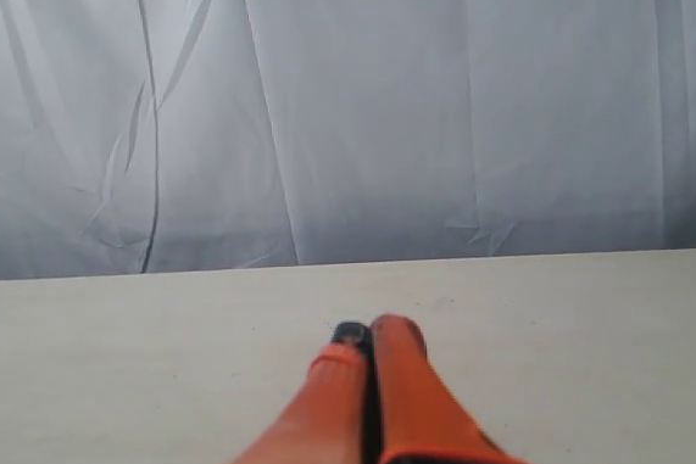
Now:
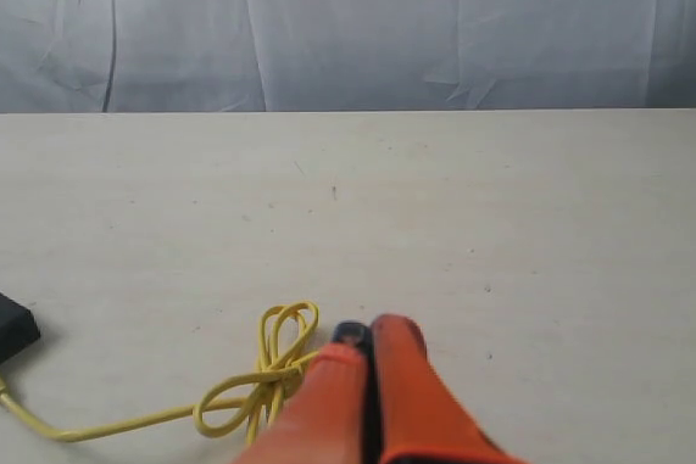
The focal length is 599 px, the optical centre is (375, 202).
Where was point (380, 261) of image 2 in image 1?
hidden
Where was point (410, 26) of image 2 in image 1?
[429, 178]
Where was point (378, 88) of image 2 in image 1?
[402, 234]
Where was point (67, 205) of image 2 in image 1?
[113, 380]
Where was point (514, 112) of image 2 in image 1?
[536, 257]
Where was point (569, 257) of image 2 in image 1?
[602, 430]
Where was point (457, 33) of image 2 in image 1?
[474, 183]
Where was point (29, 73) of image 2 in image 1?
[77, 234]
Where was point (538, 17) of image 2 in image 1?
[550, 166]
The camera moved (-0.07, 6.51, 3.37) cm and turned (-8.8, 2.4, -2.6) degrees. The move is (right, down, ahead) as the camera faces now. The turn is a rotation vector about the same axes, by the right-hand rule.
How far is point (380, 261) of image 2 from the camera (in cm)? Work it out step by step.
Match in image 1: hidden, so can't triangulate
Estimated depth: about 45.3 cm
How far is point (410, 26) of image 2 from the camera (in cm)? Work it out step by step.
Match in image 1: (429, 178)
Lens distortion: small
Corrected for the turn = (429, 178) rotated by (8.8, -2.4, 2.6) degrees = (408, 87)
Shift in y = 87 - 26 = 61 px
Pixels from centre = 87 - 202 = -115 px
Depth = (focal length * move down - pixels from centre * move ahead) / shift = (599 * 6.51 - (-115) * 3.37) / 61 = (3899.49 - (-387.55)) / 61 = 4287.04 / 61 = 70.3 cm
